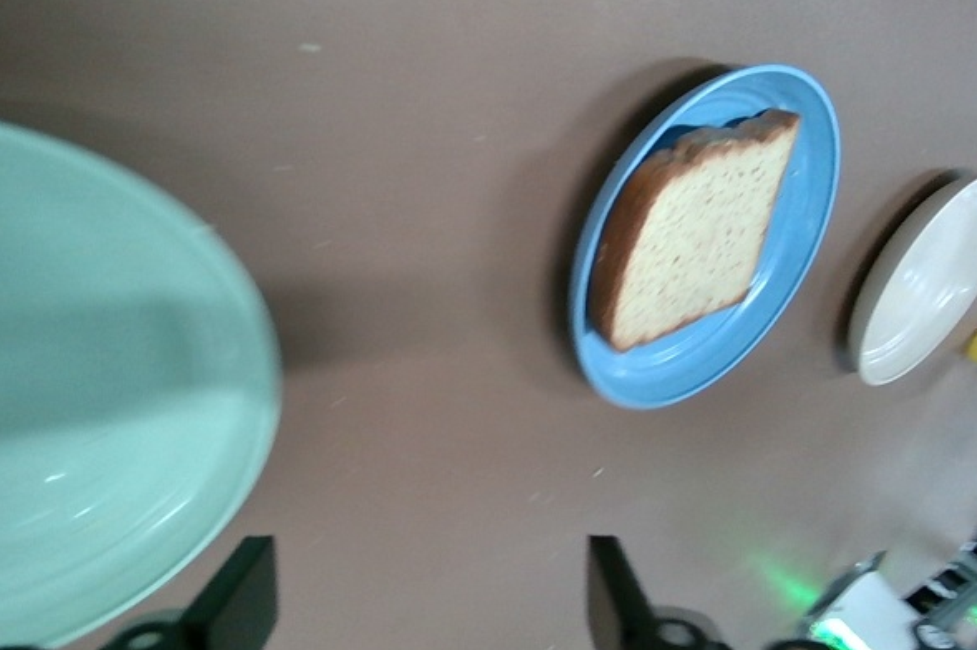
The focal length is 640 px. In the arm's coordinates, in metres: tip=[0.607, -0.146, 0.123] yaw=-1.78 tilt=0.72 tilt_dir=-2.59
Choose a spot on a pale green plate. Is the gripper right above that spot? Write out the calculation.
Pale green plate: pixel (108, 358)
Where the gripper would land: (276, 316)
Error right in the picture ≈ -0.061 m
Error up in the picture ≈ 0.008 m (measured parallel to the ground, though from here the point appears below the landing spot)
Picture right, in the arm's axes = (cos(yaw), sin(yaw)) = (cos(-1.78), sin(-1.78)) = (-0.208, -0.978)
Picture up, in the arm's axes = (-sin(yaw), cos(yaw)) = (0.978, -0.208)
Move = error right · picture right + error up · picture up = -0.061 · (-0.208, -0.978) + 0.008 · (0.978, -0.208) = (0.021, 0.058) m
Target = tip + move = (0.607, -0.146) + (0.021, 0.058) = (0.628, -0.088) m
Length of the move = √(0.021² + 0.058²) = 0.062 m
Lined up (within 0.02 m)? 0.062 ≥ 0.02, so no
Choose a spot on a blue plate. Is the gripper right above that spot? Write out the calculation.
Blue plate: pixel (661, 373)
Where the gripper would land: (276, 316)
Error right in the picture ≈ 0.218 m
Error up in the picture ≈ -0.112 m
Picture right, in the arm's axes = (cos(yaw), sin(yaw)) = (cos(-1.78), sin(-1.78)) = (-0.208, -0.978)
Picture up, in the arm's axes = (-sin(yaw), cos(yaw)) = (0.978, -0.208)
Move = error right · picture right + error up · picture up = 0.218 · (-0.208, -0.978) + (-0.112) · (0.978, -0.208) = (-0.155, -0.190) m
Target = tip + move = (0.607, -0.146) + (-0.155, -0.190) = (0.452, -0.336) m
Length of the move = √((-0.155)² + (-0.190)²) = 0.245 m
Lined up (within 0.02 m)? 0.245 ≥ 0.02, so no
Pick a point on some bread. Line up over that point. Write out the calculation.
Bread: pixel (684, 234)
Where the gripper would land: (276, 316)
Error right in the picture ≈ 0.188 m
Error up in the picture ≈ 0.002 m
Picture right, in the arm's axes = (cos(yaw), sin(yaw)) = (cos(-1.78), sin(-1.78)) = (-0.208, -0.978)
Picture up, in the arm's axes = (-sin(yaw), cos(yaw)) = (0.978, -0.208)
Move = error right · picture right + error up · picture up = 0.188 · (-0.208, -0.978) + 0.002 · (0.978, -0.208) = (-0.037, -0.184) m
Target = tip + move = (0.607, -0.146) + (-0.037, -0.184) = (0.570, -0.330) m
Length of the move = √((-0.037)² + (-0.184)²) = 0.188 m
Lined up already (within 0.02 m)? 0.188 ≥ 0.02, so no
